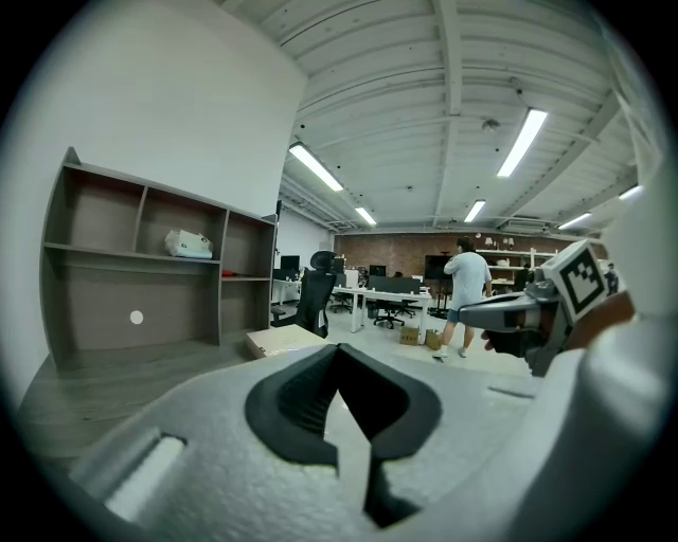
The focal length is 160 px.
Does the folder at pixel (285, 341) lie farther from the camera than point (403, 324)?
no
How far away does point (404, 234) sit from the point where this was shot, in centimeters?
484.4 cm
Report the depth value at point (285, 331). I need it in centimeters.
63.4 cm
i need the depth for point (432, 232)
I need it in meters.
4.522 m
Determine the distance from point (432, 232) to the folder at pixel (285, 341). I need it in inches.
206.4 in
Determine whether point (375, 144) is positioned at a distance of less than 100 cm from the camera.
no
